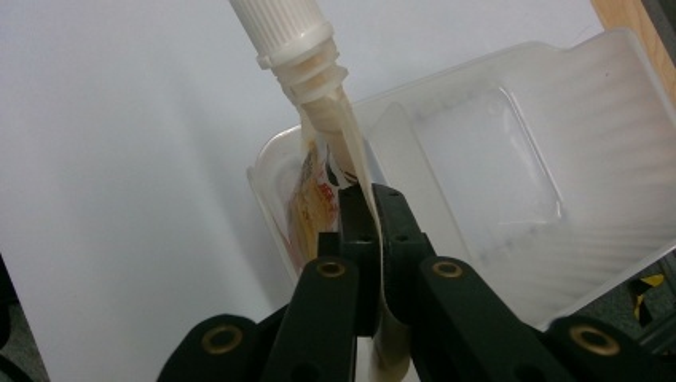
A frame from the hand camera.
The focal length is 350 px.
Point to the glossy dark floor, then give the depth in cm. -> I can't see the glossy dark floor here.
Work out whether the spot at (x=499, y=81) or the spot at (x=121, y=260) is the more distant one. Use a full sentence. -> Of the spot at (x=499, y=81) and the spot at (x=121, y=260), the one with the larger depth is the spot at (x=499, y=81).
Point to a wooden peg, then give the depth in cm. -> I can't tell, because I don't see any wooden peg.
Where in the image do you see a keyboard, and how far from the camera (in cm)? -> I can't find the keyboard in this picture.
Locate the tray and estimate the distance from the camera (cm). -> (x=509, y=150), 27.7 cm
